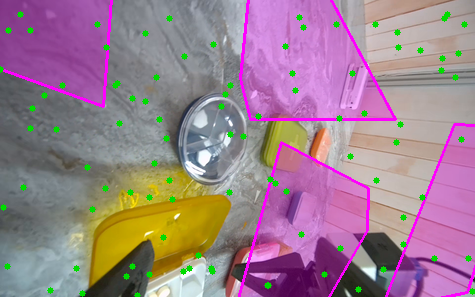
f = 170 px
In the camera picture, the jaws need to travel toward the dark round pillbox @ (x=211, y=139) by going up.
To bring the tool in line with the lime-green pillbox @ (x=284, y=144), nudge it right.
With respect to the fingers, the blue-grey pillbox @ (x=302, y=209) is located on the right.
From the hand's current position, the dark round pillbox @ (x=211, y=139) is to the left.
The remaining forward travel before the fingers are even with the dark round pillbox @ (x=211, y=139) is 8 cm.
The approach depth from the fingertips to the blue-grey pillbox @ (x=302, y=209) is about 19 cm.
